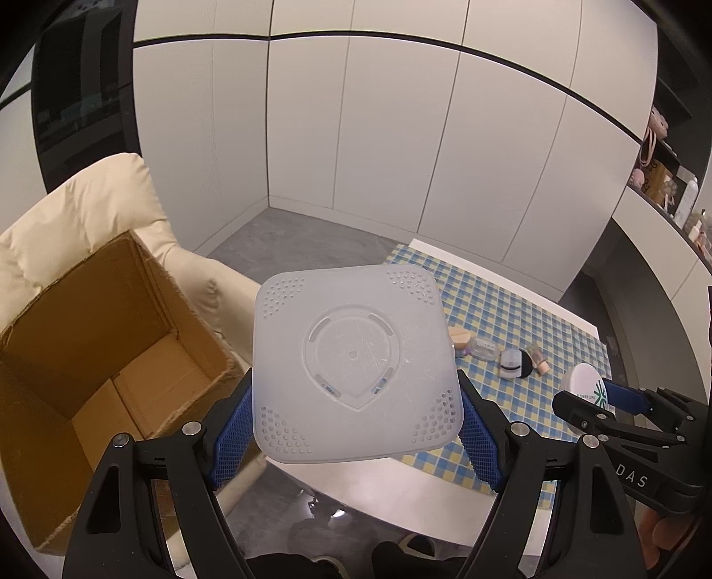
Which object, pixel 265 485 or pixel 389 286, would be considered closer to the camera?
pixel 389 286

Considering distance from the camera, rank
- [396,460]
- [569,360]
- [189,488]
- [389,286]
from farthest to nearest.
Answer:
[569,360]
[396,460]
[389,286]
[189,488]

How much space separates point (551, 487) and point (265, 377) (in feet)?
1.43

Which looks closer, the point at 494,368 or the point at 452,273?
the point at 494,368

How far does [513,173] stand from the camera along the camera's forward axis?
3.096 ft

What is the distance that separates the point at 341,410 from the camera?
0.309ft

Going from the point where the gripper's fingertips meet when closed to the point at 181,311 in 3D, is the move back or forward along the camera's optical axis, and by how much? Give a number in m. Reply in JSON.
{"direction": "forward", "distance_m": 0.143}

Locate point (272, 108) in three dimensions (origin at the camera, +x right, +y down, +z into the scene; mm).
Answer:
(-424, -997, 1107)

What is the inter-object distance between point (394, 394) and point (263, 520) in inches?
29.16

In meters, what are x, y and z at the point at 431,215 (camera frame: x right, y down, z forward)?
(0.378, -0.419, 1.246)

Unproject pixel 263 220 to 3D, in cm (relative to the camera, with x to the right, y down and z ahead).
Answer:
(-52.0, -46.5, 145.5)

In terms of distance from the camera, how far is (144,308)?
33.9cm

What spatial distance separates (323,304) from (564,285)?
157.5 cm

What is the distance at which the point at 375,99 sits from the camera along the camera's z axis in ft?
3.12

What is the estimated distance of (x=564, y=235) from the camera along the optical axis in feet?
3.30

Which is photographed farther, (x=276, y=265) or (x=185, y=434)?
(x=276, y=265)

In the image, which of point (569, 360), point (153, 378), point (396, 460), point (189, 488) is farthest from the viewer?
point (569, 360)

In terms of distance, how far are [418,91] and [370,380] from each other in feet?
3.96

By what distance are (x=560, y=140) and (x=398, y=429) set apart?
1.29m

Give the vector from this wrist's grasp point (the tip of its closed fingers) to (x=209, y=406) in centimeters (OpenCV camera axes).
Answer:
(-10.4, 4.0, 3.5)

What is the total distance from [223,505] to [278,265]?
105.3 centimetres

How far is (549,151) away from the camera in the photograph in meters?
0.80

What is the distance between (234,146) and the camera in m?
1.06

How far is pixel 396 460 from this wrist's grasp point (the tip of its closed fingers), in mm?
233

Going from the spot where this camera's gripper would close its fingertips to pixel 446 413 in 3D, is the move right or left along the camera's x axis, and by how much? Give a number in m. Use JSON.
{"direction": "right", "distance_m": 0.035}

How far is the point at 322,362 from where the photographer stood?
101 millimetres

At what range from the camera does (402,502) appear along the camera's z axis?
25.5cm
